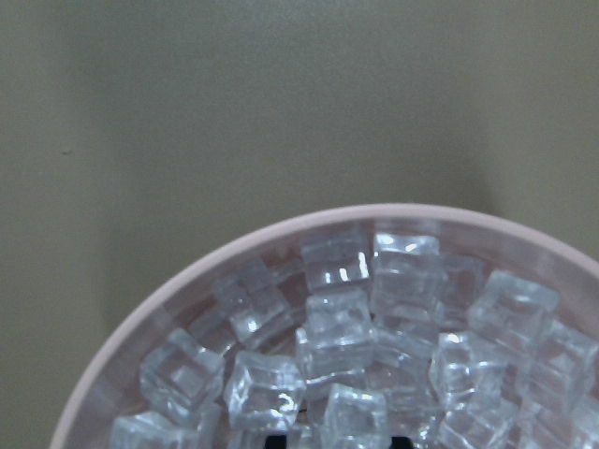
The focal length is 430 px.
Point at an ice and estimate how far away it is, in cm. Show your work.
Position in the image: (180, 373)
Endpoints: (148, 355), (212, 400)
Size in the image = √((212 - 148)² + (400 - 355)²) = 78 px
True size ≈ 2.9 cm
Distance = focal length · true size / size in the image = 430 · 2.9 / 78 = 16.0 cm
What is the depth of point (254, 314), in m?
0.155
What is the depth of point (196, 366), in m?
0.156
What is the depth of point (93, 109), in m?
0.211
